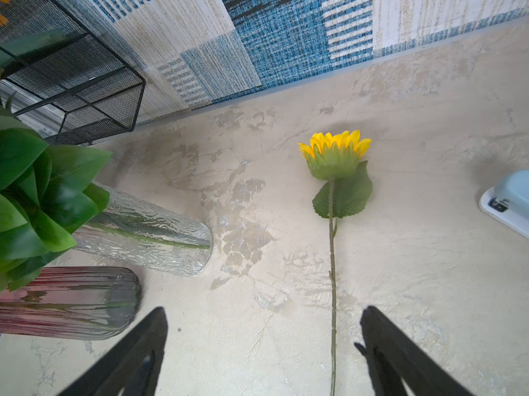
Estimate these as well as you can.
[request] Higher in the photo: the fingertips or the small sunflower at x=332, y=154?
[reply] The small sunflower at x=332, y=154
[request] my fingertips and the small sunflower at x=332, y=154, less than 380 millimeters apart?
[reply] Yep
